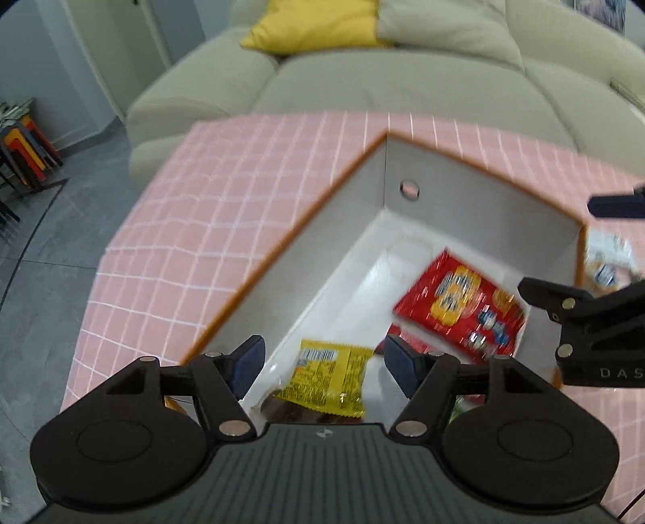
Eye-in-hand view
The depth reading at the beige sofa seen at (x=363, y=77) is 54.8 cm.
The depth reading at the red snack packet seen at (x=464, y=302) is 25.4 cm.
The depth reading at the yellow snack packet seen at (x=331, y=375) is 22.5 cm.
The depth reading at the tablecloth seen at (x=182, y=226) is 37.6 cm.
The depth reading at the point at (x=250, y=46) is 64.4 cm.
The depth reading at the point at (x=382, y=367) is 26.0 cm.
